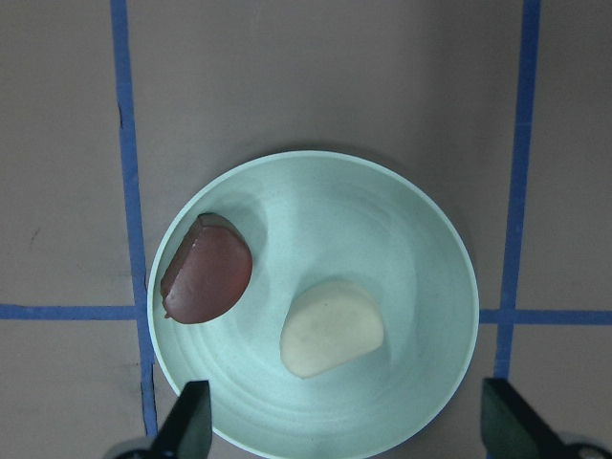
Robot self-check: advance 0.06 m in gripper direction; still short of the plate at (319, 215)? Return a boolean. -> true
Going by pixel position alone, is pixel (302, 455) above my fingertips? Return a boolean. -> false
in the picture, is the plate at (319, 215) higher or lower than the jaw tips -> higher
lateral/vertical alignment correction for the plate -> left 0.005 m, up 0.055 m
